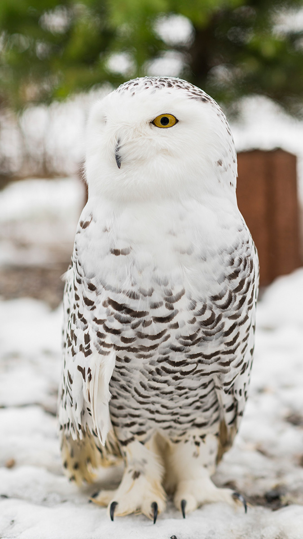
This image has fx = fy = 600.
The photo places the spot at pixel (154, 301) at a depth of 69.8cm.
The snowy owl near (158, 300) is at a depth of 69.9cm.
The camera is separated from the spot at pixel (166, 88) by 68.1cm.
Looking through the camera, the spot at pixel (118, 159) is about 67.8cm away.
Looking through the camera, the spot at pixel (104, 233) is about 70.6cm away.
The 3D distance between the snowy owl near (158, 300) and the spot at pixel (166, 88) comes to 24.4cm.
